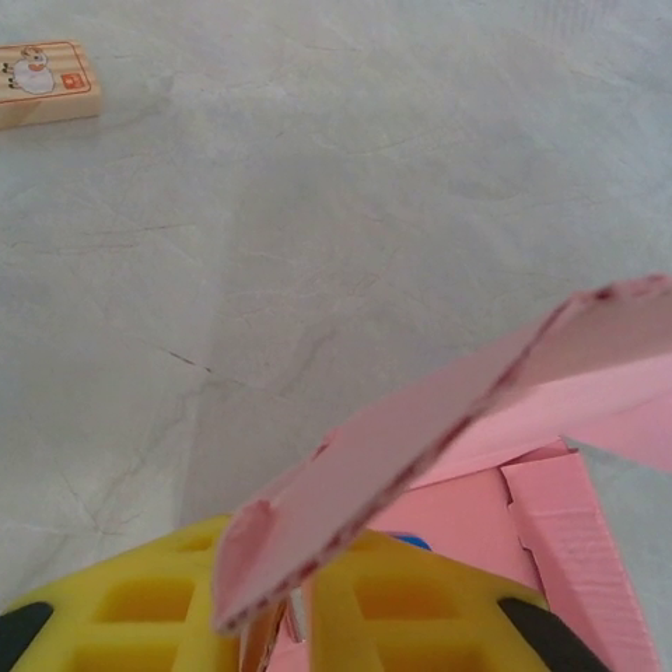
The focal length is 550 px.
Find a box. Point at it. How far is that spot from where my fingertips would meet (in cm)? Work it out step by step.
Where the fingertips would meet: at (272, 545), depth ≈ 9.3 cm
Box: at (13, 84), depth ≈ 21.6 cm
Forward = object depth - fingertip depth = 21.6 - 9.3 = 12.3 cm
Right of the fingertips ≈ -10.2 cm
Down from the fingertips ≈ -13.5 cm
Distance = √(forward² + right² + down²) = √(12.3² + (-10.2)² + (-13.5)²) = 20.9 cm
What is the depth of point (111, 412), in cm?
20.0
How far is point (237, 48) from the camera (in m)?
0.281
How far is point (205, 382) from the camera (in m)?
0.216
